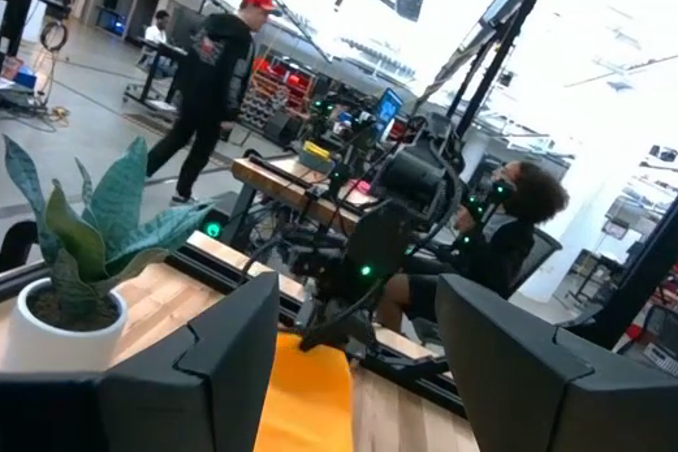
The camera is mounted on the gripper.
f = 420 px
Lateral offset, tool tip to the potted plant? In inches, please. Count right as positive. -7.9
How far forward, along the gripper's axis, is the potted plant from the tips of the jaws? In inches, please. 8.9
